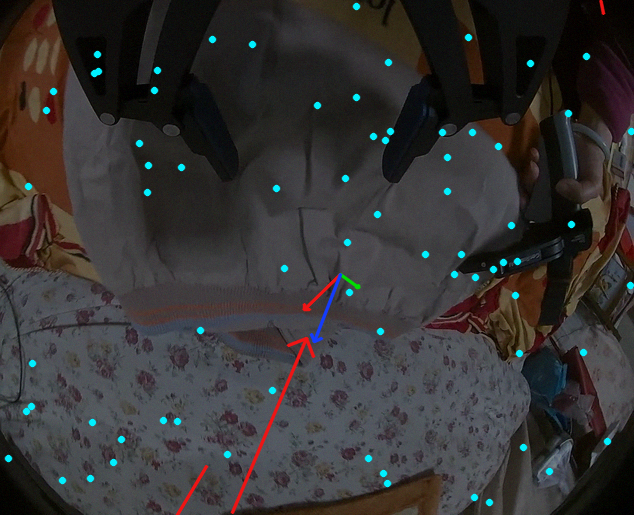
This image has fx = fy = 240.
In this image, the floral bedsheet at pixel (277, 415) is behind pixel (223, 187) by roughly 0.106 m.
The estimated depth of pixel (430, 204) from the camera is 0.177 m.
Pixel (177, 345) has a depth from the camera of 0.243 m.
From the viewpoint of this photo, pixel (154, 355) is 0.226 m away.
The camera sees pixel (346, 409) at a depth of 0.290 m.
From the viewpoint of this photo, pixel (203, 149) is 0.086 m away.
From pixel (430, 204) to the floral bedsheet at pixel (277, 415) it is 0.300 m.
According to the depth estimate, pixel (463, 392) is 0.377 m from the camera.
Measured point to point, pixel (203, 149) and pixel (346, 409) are 0.355 m apart.
